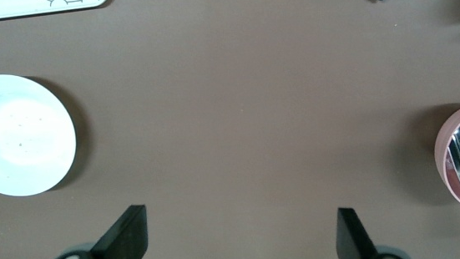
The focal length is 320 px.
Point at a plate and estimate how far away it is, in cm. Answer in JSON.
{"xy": [36, 138], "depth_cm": 60.5}
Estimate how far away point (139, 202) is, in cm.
63.1
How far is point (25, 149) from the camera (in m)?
0.609
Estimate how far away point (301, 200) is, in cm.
63.1
